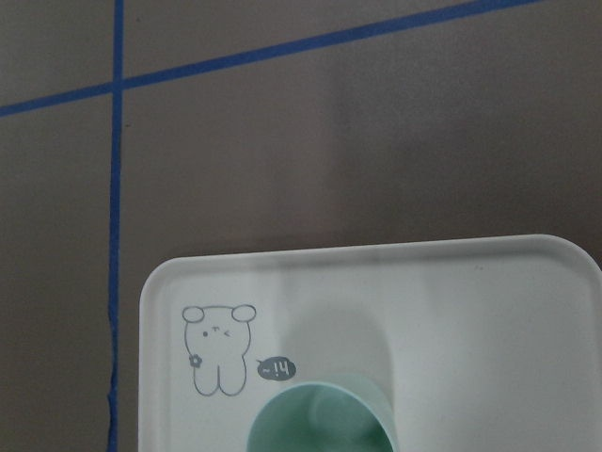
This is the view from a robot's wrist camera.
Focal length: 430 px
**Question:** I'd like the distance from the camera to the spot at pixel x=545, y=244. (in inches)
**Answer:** ~10.4 in

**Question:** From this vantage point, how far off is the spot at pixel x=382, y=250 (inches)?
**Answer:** ~11.5 in

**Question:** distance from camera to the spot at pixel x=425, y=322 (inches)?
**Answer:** ~11.0 in

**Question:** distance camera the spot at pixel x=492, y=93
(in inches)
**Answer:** ~11.4 in

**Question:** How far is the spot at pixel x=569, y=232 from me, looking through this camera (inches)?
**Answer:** ~10.5 in

